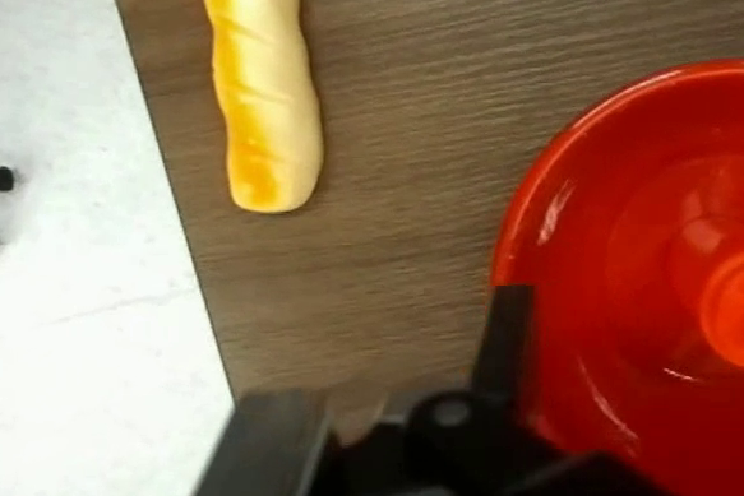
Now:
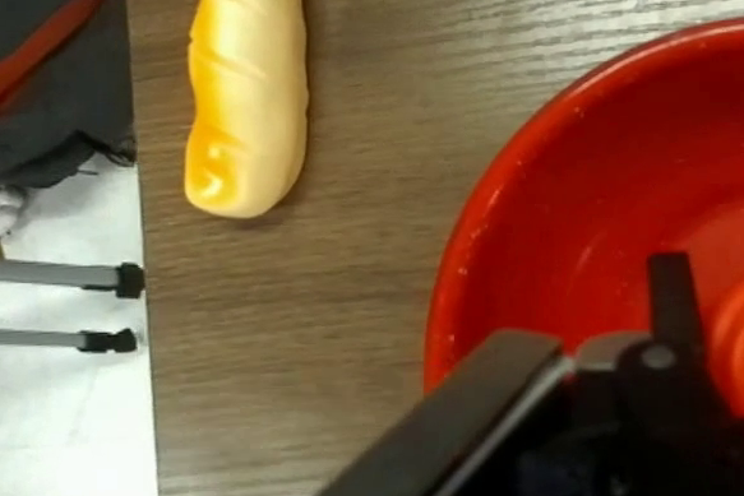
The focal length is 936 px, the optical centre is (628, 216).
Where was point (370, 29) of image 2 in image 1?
[363, 43]
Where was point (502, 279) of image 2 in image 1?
[529, 252]
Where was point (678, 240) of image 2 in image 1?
[637, 192]
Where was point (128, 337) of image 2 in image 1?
out of view
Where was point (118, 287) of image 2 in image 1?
out of view
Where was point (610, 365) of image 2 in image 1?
on the gripper
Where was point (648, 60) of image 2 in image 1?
[631, 95]
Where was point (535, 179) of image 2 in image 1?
[550, 181]
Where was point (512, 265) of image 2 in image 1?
[534, 240]
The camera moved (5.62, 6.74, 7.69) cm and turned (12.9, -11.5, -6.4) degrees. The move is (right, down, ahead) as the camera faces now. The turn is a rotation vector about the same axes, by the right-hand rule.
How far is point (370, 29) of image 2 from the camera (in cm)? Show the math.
Match in image 1: (363, 43)
Lens distortion: small
Without the rotation = (363, 43) rotated by (-12.9, 11.5, 6.4) degrees = (569, 241)
Parallax in y = 241 − 29 = 212 px
Pixels from centre = 241 − 216 = 25 px
Depth = (focal length × move down − pixels from centre × move ahead) / parallax = (936 × 6.74 − 25 × 7.69) / 212 = (6308.64 − 192.25) / 212 = 6116.39 / 212 = 28.9 cm
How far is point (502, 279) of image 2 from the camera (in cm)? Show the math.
Match in image 1: (529, 252)
Lens distortion: small
Without the rotation = (529, 252) rotated by (-12.9, 11.5, 6.4) degrees = (702, 468)
Parallax in x = 702 − 502 = 200 px
Pixels from centre = 702 − 628 = 74 px
Depth = (focal length × move right − pixels from centre × move ahead) / parallax = (936 × 5.62 − 74 × 7.69) / 200 = (5260.32 − 569.06) / 200 = 4691.26 / 200 = 23.5 cm
